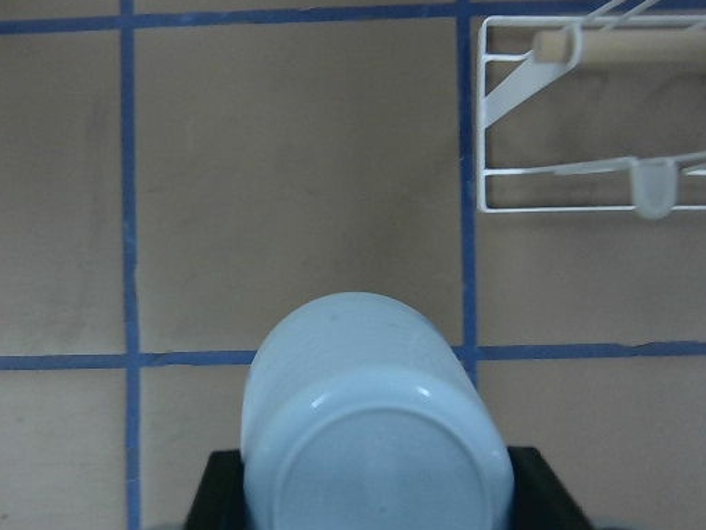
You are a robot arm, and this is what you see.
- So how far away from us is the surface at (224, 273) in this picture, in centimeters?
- Somewhere near 45.2 cm.
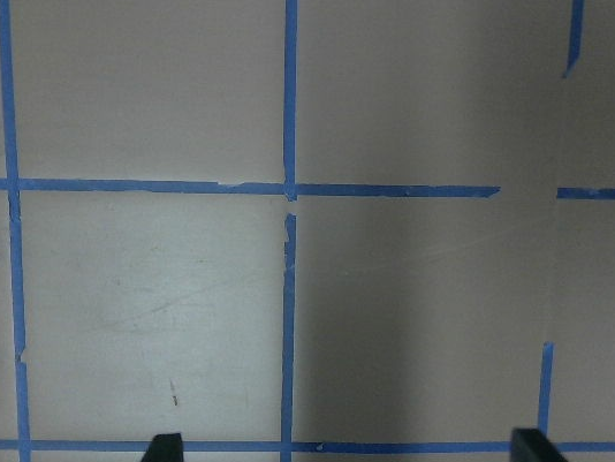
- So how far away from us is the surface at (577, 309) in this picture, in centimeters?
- Somewhere near 48.9 cm.
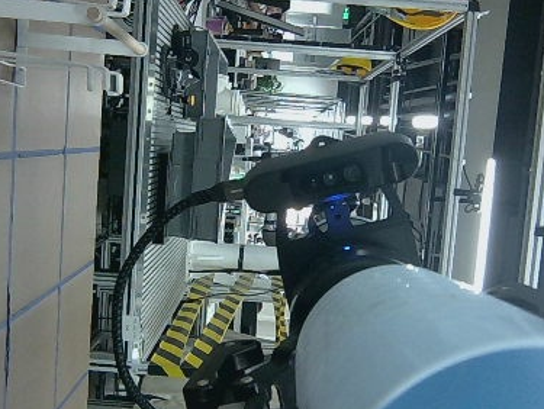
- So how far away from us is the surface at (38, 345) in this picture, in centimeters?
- Somewhere near 110.3 cm.
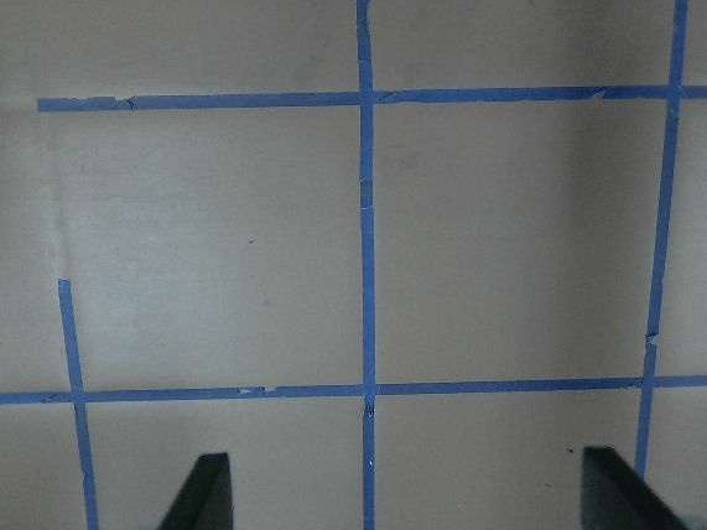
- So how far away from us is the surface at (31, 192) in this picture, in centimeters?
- Somewhere near 45.2 cm.
